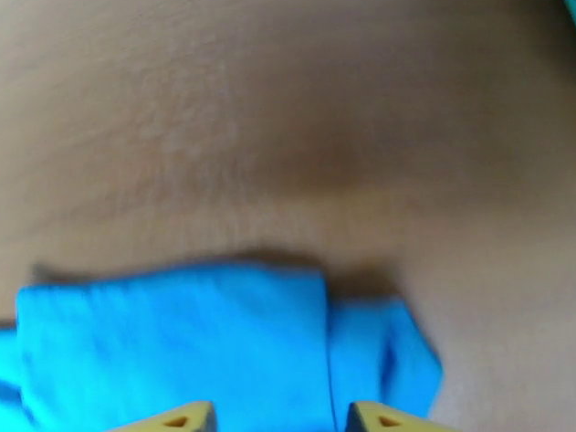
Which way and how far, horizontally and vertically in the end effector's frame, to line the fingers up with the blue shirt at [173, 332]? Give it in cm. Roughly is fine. Move 5 centimetres left and 3 centimetres down.
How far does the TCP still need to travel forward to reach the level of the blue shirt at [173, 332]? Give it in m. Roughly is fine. About 0.06 metres.
